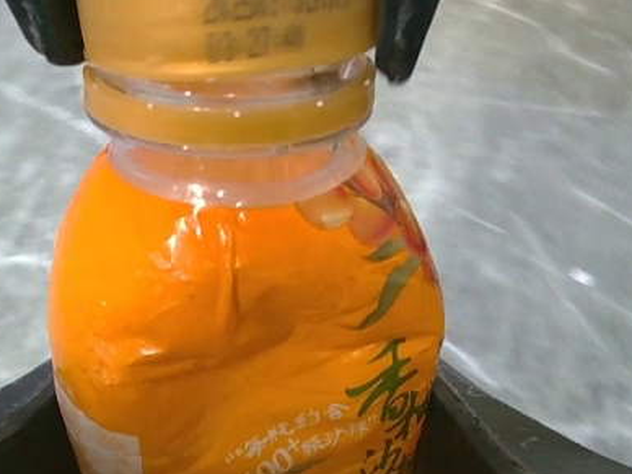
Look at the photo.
How far do you reckon the orange bottle at <250, 373> is from the spot at <311, 445> in centimeters?

That's roughly 1.7 centimetres.

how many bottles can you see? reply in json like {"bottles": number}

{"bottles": 1}

If I'm looking through this camera, how far away is the orange bottle at <250, 373> in centimeters?

The camera is 8.9 centimetres from the orange bottle at <250, 373>.

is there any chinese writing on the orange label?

yes, there are chinese characters on the label.

I'm trying to tell which is farther from the camera, the spot at <72, 170> or the spot at <311, 445>.

Farther: the spot at <72, 170>

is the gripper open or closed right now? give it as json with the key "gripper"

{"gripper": "open"}

